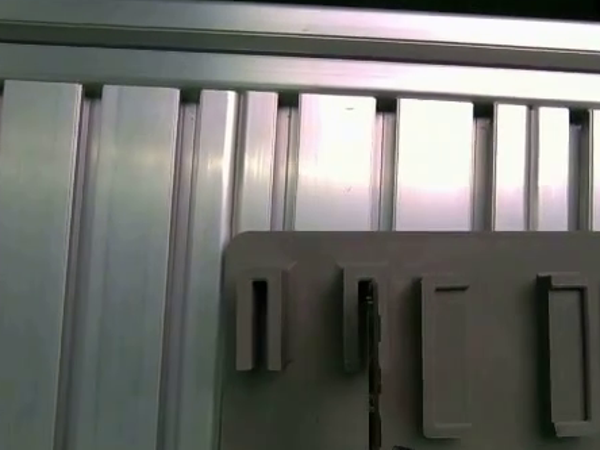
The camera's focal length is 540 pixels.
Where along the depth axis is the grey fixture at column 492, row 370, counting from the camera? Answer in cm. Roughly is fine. 20 centimetres.
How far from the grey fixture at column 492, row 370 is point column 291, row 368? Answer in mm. 76 millimetres.
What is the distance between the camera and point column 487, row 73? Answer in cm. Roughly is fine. 22 centimetres.
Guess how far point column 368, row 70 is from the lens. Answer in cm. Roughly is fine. 22 centimetres.
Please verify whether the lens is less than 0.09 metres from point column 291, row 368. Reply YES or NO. NO.
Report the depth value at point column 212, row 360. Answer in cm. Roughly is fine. 21 centimetres.
